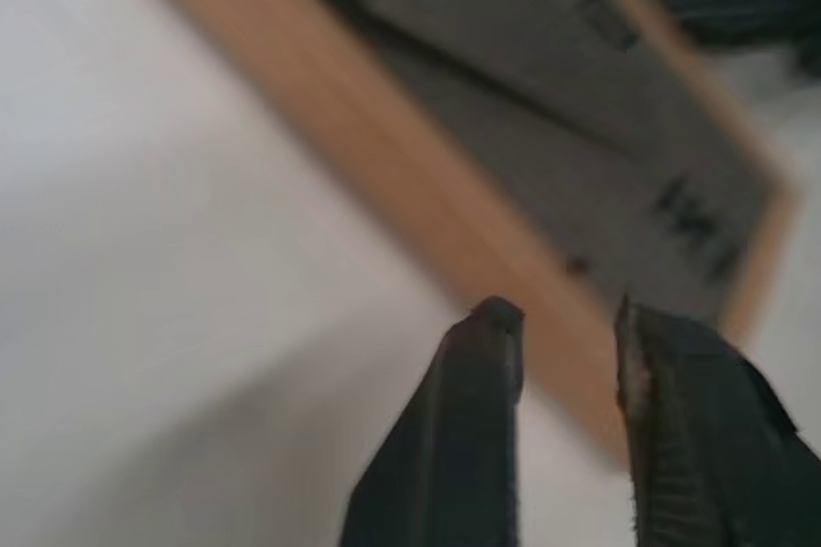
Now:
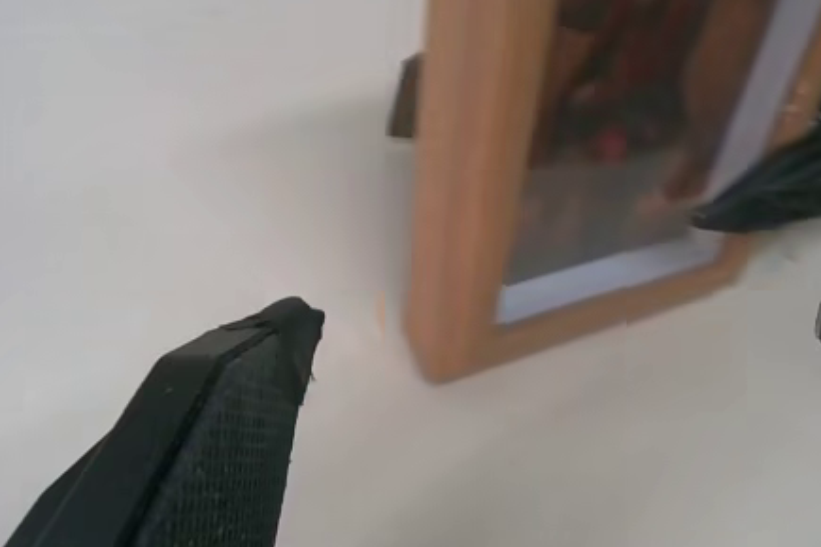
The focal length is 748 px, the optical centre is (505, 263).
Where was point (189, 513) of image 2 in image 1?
on the gripper
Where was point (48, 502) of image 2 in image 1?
on the gripper
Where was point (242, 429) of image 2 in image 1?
on the gripper
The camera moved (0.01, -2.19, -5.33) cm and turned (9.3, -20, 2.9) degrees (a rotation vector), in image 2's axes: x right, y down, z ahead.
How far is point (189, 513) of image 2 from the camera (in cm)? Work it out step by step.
Same point in image 1: it moves with the camera, so can't triangulate
Depth by eye ≈ 6.6 cm
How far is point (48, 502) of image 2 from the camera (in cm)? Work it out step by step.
Same point in image 1: it moves with the camera, so can't triangulate
Depth by eye ≈ 6.2 cm
